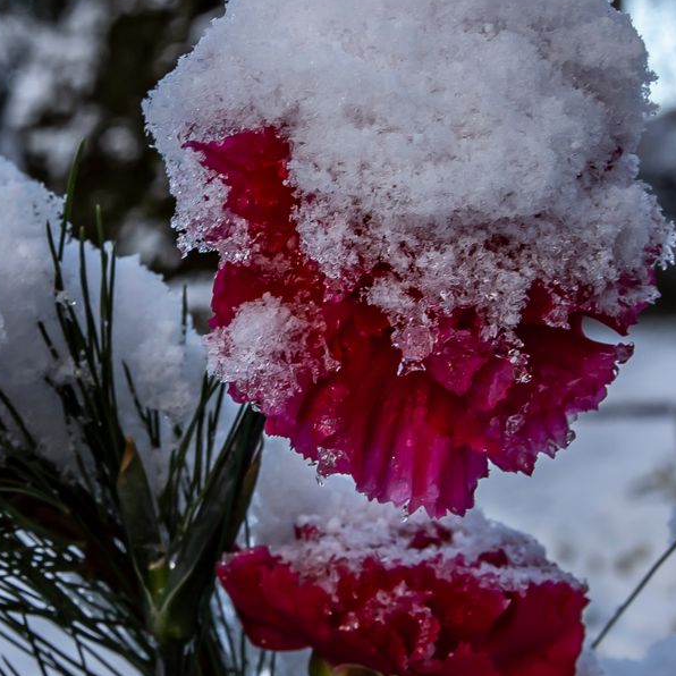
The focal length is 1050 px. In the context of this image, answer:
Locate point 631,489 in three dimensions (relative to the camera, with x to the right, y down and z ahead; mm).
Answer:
(826, 428, 2959)

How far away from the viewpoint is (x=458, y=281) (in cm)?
22

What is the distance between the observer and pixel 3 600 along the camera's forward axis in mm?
320

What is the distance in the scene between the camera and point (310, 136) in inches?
9.1

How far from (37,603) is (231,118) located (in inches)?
9.8

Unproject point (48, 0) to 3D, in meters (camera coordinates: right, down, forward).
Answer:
(-0.93, -1.08, 3.39)

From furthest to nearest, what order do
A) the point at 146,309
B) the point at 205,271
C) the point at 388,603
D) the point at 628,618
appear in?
1. the point at 205,271
2. the point at 628,618
3. the point at 146,309
4. the point at 388,603

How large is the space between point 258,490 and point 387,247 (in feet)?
0.47

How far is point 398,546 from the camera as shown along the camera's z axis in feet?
1.00

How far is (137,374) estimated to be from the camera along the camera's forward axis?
33 centimetres

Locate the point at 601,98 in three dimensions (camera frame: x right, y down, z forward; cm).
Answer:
(6, -5, 24)

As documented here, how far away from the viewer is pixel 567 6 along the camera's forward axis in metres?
0.24

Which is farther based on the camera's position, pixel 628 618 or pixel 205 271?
pixel 205 271

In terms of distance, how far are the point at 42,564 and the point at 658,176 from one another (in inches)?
268

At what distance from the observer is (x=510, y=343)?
0.75 ft

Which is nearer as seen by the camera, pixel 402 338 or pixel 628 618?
pixel 402 338

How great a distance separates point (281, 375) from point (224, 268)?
0.03m

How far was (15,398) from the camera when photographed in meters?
0.31

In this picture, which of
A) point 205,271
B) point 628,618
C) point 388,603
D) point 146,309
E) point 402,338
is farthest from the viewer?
point 205,271

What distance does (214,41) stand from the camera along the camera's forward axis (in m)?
0.24

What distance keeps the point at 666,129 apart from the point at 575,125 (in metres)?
7.50

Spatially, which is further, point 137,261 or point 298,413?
point 137,261

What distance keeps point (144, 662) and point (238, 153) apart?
0.20 meters
